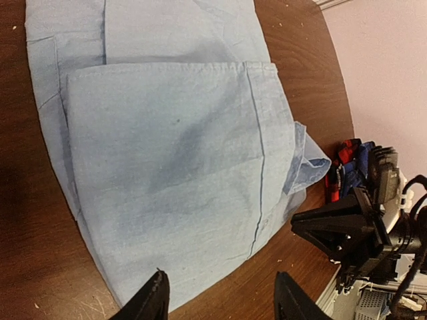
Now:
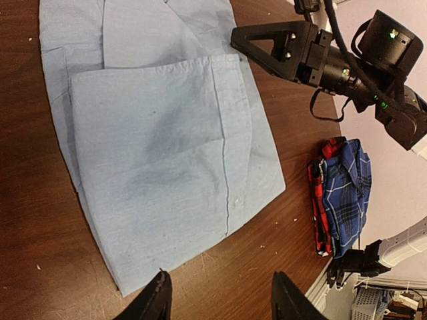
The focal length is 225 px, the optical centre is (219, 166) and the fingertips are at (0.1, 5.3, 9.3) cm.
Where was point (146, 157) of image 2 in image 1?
[166, 179]
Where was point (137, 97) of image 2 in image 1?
[157, 100]
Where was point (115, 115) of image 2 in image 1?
[127, 124]
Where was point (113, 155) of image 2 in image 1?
[124, 176]
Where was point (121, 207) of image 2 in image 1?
[133, 241]
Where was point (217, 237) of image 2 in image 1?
[240, 262]
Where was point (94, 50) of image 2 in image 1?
[93, 40]
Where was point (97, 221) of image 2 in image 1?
[104, 257]
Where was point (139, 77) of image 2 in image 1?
[159, 75]
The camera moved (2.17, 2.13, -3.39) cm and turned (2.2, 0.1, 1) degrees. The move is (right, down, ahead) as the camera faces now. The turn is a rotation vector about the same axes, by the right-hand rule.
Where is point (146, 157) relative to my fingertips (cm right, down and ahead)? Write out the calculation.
Match in image 1: (166, 179)
Lens distortion: small
With the camera's turn undone = (166, 179) rotated by (-2.2, -0.1, -1) degrees = (166, 189)
Parallax in y = 189 - 157 = 32 px
Pixels from centre = 189 - 166 = 23 px
Depth = (focal length * move down - pixels from centre * move ahead) / parallax = (225 * 2.13 - 23 * (-3.39)) / 32 = (479.25 - (-77.97)) / 32 = 557.22 / 32 = 17.4 cm
Right of the camera ≈ -5.8 cm
Down from the camera ≈ -0.7 cm
Offset = (right, down, depth) - fingertips = (-5.8, -0.7, 17.4) - (0.1, 5.3, 9.3) = (-5.9, -6.0, 8.1) cm
Between the fingers? no
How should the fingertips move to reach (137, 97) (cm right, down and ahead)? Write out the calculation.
Match in image 1: (157, 100)
Lens distortion: too large to triangulate
Depth by eye ≈ 17.8 cm
Right of the camera ≈ -7.0 cm
Down from the camera ≈ -6.0 cm
Offset = (right, down, depth) - fingertips = (-7.0, -6.0, 17.8) - (0.1, 5.3, 9.3) = (-7.1, -11.3, 8.5) cm
Between the fingers? no
